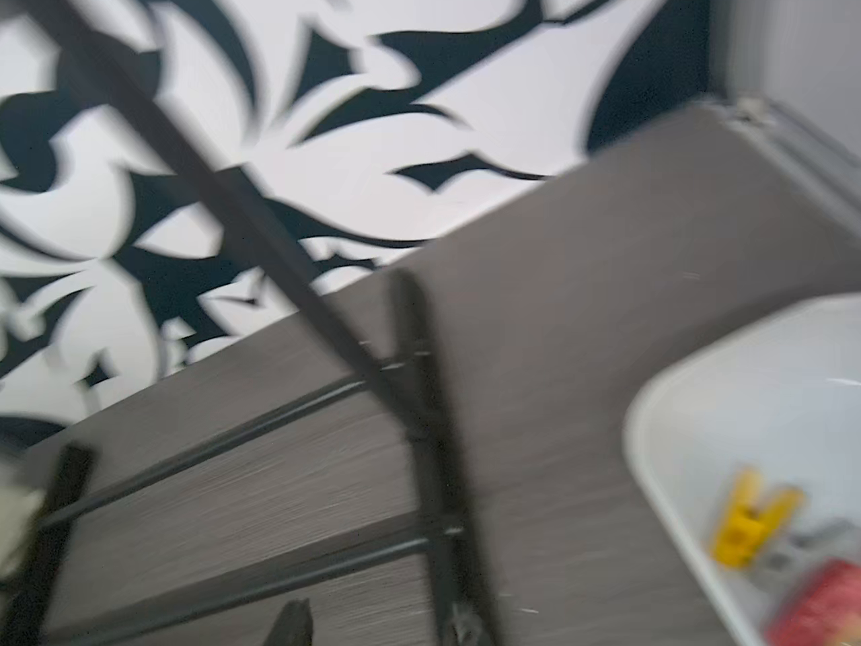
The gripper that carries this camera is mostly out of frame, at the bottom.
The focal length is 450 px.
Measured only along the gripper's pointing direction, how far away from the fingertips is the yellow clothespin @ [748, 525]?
I'd say 12.7 cm.
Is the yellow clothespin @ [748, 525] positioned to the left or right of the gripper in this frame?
Pretty sure it's right.
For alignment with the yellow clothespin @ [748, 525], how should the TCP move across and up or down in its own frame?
It's 19.8 cm to the right and 9.9 cm down.
